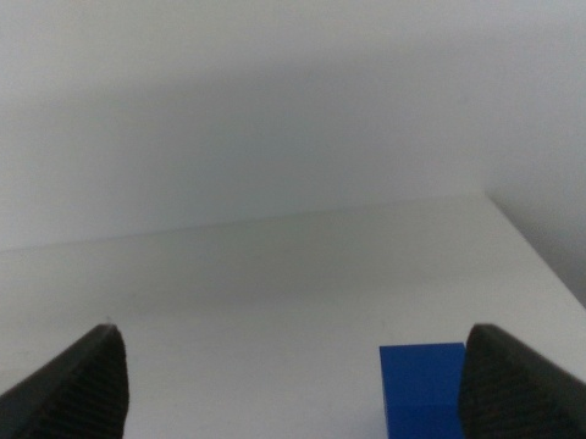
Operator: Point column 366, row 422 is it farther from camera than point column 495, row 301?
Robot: No.
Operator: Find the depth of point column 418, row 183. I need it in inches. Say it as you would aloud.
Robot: Twenty-six inches.
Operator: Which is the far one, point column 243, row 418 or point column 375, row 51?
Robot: Point column 375, row 51.
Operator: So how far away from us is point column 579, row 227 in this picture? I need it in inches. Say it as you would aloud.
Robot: Twenty-eight inches.
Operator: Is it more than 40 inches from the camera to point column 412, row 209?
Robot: No.
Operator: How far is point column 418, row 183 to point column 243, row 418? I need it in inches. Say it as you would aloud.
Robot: Fifteen inches.
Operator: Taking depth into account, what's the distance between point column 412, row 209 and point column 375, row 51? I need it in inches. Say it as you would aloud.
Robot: Seven inches.
